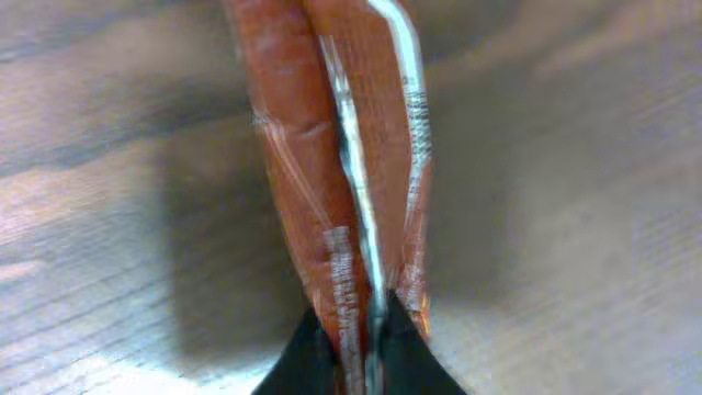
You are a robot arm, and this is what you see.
Depth difference? pixel (470, 222) vs. pixel (388, 172). 1.0 inches.
For the log: distance between pixel (365, 140) and pixel (514, 234)? 2.3 inches.
Judging by depth only, is pixel (514, 234) nearer to the viewer than pixel (365, 140)? Answer yes or no. No.
Does pixel (111, 297) fall at a range of less than 2 inches from the camera? Answer yes or no. No.
please estimate depth for pixel (59, 134) 3.3 inches.
